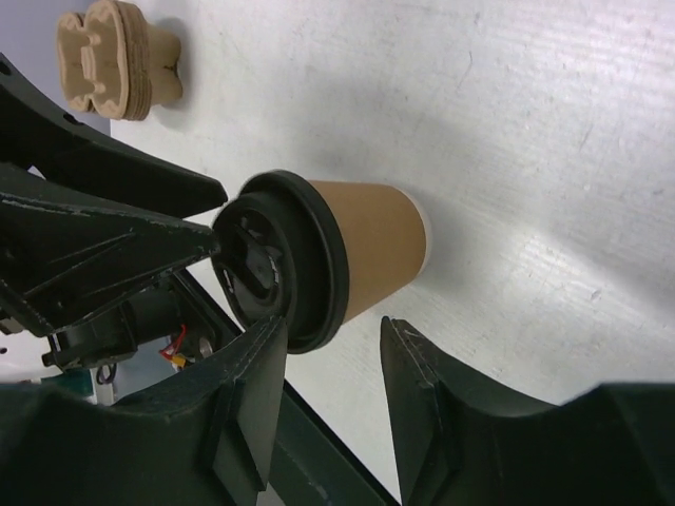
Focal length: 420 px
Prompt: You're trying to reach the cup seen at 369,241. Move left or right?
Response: right

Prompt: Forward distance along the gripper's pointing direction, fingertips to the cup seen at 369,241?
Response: around 1.8 inches

